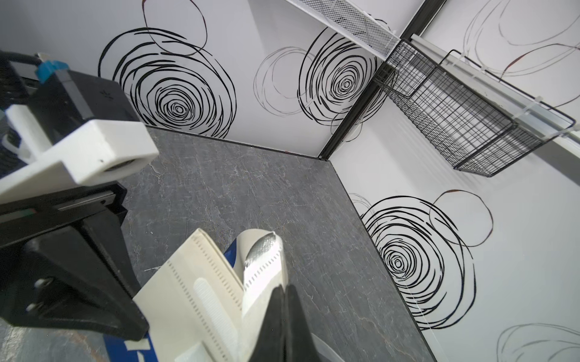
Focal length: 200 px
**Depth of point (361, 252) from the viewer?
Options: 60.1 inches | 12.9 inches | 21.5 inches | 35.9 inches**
21.5 inches

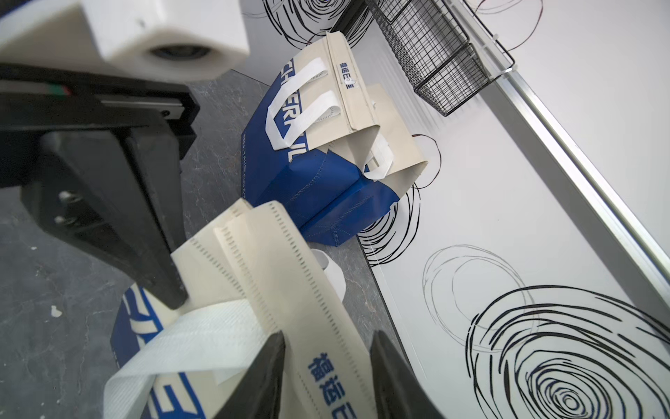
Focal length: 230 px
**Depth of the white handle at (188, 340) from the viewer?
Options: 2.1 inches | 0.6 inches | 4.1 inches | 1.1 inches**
4.1 inches

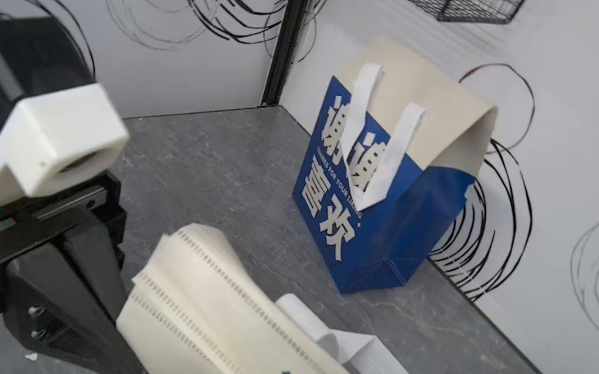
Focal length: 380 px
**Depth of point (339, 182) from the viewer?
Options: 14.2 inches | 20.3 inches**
20.3 inches

